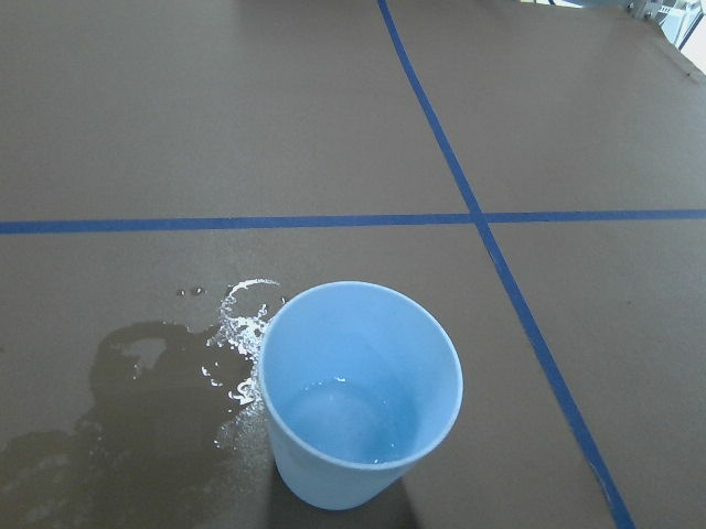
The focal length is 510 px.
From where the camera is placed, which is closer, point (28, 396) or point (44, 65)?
point (28, 396)

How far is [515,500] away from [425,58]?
430mm

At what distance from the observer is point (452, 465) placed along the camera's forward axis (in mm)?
256

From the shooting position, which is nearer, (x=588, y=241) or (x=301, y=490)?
(x=301, y=490)

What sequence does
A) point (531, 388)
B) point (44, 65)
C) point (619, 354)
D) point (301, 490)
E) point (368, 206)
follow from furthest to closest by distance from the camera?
1. point (44, 65)
2. point (368, 206)
3. point (619, 354)
4. point (531, 388)
5. point (301, 490)

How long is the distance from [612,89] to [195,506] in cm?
56.4

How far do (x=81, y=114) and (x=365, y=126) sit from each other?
22.2 cm

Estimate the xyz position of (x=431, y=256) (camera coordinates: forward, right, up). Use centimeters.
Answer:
(34.8, 5.4, 0.4)

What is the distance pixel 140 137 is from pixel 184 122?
0.119 feet

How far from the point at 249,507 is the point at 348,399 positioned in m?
0.07

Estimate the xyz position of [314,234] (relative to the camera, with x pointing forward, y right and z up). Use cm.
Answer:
(34.3, -2.6, 1.9)

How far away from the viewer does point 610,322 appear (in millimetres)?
335

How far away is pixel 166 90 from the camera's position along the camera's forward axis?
42.0cm

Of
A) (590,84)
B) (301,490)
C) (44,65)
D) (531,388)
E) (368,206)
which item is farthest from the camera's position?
(590,84)

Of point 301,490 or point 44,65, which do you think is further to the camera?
point 44,65

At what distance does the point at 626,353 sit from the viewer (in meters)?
0.32

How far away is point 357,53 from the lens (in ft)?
1.68

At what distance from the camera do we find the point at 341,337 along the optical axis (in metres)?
0.23

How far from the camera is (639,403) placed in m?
0.30

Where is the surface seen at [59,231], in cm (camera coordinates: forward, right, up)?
(31.0, -17.9, 1.9)

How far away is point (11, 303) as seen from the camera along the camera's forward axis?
0.898 ft

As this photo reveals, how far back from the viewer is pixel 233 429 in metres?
0.25

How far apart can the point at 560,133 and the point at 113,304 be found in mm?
408
